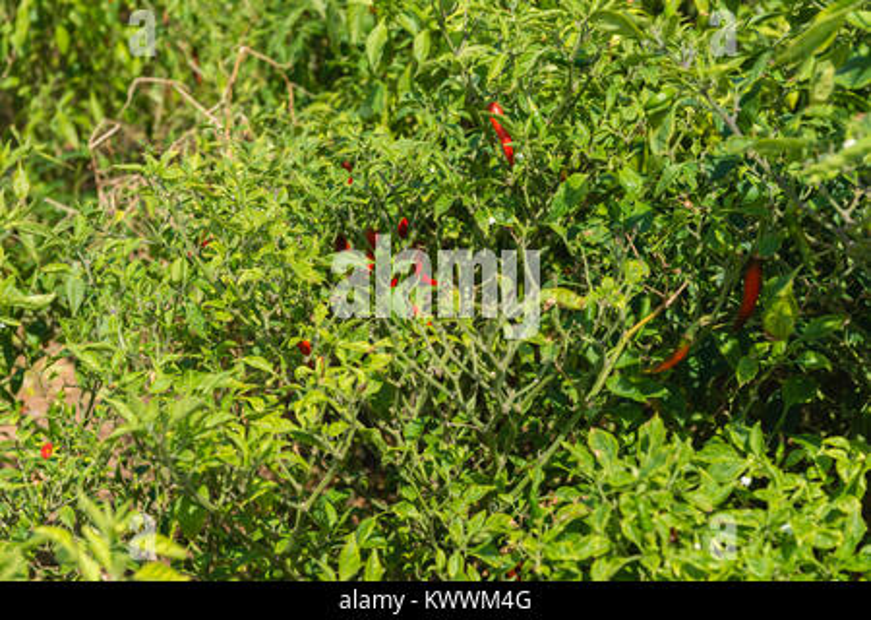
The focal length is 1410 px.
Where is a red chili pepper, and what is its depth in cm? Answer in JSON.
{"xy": [750, 291], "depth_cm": 132.0}
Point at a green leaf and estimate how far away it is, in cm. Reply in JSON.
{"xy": [780, 312], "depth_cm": 126.1}
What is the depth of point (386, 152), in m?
1.415
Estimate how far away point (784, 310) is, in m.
1.259
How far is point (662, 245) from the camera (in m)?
1.410
